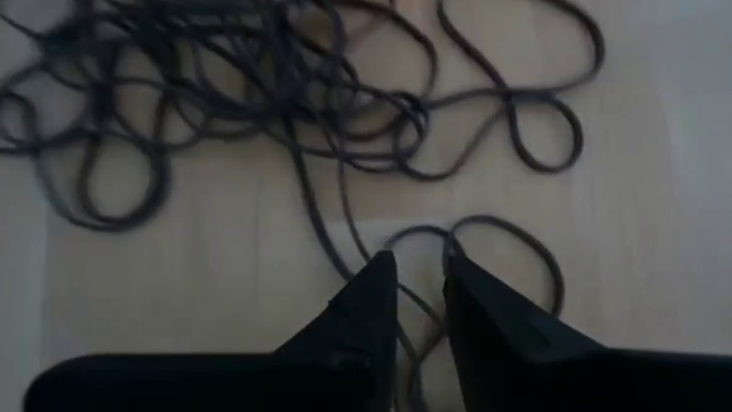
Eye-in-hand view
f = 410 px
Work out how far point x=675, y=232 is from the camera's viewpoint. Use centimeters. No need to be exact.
14 centimeters.

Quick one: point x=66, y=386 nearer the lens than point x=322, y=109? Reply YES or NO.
YES.

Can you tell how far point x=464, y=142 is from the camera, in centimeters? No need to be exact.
14 centimeters.

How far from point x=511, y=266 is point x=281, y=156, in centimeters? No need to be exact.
8 centimeters.

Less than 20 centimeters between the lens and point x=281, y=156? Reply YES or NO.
YES.

